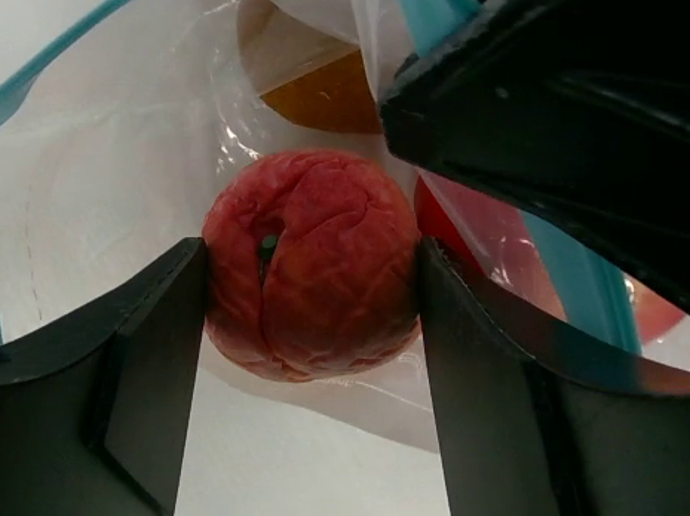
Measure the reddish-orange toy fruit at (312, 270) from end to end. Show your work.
Actual size ≈ 5.4 cm
Edges: (307, 152), (317, 377)
Size in pixels = √((317 − 307)² + (377 − 152)²) = 225 px
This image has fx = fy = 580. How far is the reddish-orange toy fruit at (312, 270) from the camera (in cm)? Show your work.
Depth = focal length × actual size / size in pixels = 580 × 5.4 / 225 = 13.9 cm
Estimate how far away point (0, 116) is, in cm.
20.0
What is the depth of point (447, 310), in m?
0.112
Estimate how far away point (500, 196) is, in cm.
8.2
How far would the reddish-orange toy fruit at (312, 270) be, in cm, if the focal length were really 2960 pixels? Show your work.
Depth = focal length × actual size / size in pixels = 2960 × 5.4 / 225 = 71.0 cm
